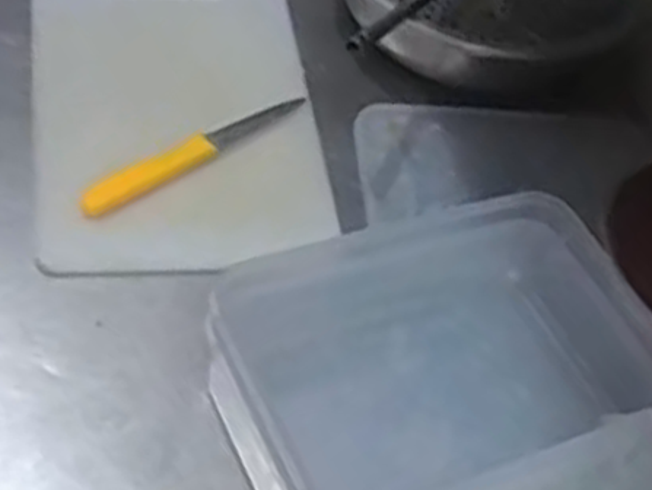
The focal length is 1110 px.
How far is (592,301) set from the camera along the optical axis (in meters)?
0.659

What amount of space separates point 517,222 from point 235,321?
188mm

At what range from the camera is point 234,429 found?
0.626 m

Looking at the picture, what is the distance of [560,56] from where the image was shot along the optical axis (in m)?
0.826

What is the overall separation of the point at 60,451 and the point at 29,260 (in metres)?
0.136

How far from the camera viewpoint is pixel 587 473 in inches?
22.62

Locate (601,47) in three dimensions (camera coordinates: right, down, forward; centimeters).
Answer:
(20.4, -14.6, 81.9)

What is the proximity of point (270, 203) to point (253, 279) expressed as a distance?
0.434 feet

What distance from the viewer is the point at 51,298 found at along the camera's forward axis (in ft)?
2.260

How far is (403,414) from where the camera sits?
0.645 m

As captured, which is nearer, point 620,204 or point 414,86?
point 620,204

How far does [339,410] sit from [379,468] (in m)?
0.045

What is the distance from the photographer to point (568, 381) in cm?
64.1

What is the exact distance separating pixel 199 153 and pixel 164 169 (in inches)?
1.17

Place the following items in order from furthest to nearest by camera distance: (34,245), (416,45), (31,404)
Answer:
(416,45) > (34,245) > (31,404)

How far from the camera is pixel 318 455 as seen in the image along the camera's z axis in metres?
0.628

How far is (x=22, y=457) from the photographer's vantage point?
62.1 centimetres

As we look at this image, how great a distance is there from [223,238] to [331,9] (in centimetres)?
25.3

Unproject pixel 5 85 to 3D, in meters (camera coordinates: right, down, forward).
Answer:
(-0.226, -0.112, 0.792)

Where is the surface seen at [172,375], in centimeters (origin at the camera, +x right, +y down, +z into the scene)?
(-9.0, 7.7, 66.0)

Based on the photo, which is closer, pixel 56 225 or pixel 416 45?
pixel 56 225

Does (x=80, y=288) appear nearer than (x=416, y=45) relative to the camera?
Yes

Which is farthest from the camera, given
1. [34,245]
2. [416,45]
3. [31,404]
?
[416,45]
